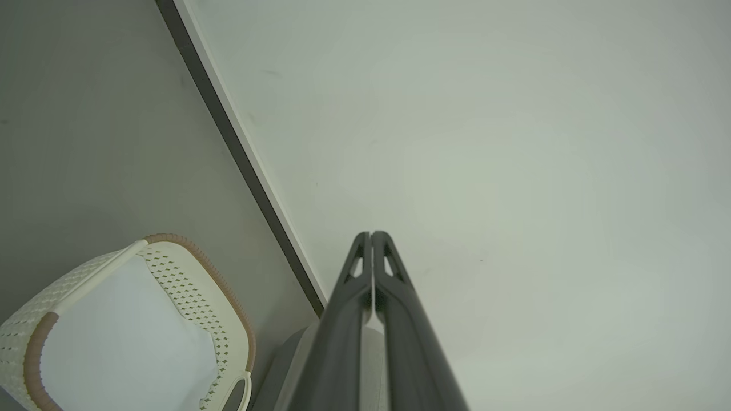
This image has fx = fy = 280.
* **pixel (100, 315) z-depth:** 35.8 cm.
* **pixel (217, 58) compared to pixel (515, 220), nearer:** Pixel (217, 58).
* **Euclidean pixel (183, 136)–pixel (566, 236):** 96.8 cm.
